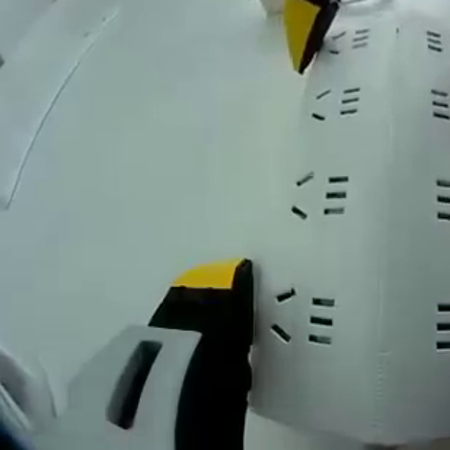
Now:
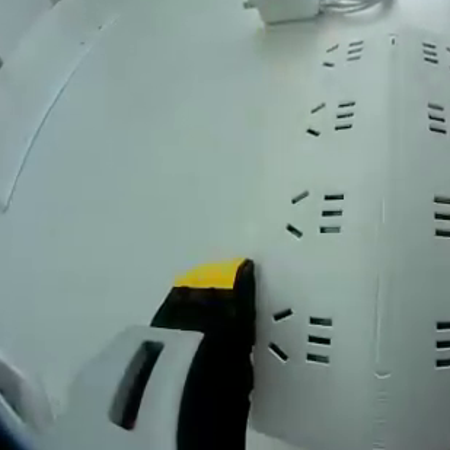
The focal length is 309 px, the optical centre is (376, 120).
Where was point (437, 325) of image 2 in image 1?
[438, 307]
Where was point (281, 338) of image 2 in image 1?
[284, 319]
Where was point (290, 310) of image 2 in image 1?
[293, 291]
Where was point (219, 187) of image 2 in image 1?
[222, 174]
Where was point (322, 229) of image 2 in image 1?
[326, 211]
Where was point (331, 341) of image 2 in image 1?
[333, 322]
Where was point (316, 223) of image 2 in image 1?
[320, 205]
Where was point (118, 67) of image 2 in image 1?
[121, 59]
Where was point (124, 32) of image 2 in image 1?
[127, 25]
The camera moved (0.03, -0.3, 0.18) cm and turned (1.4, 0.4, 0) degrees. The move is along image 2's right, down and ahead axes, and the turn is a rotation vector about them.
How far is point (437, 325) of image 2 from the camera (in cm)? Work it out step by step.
Match in image 1: (438, 307)
Lens distortion: too large to triangulate
Depth by eye ≈ 7.9 cm
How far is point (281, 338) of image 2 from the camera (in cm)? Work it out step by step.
Match in image 1: (284, 319)
Lens distortion: too large to triangulate
Depth by eye ≈ 7.4 cm
